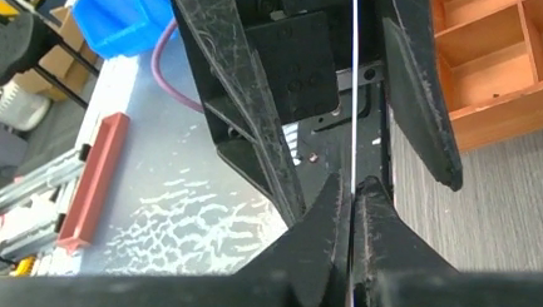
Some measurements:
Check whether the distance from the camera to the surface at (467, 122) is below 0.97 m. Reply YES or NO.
YES
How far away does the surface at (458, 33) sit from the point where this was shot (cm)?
43.0
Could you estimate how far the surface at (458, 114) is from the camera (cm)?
38.9
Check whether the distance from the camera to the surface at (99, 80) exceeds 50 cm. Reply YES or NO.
YES
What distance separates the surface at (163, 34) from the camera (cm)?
82.7
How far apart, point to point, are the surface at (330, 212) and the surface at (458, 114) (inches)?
12.2
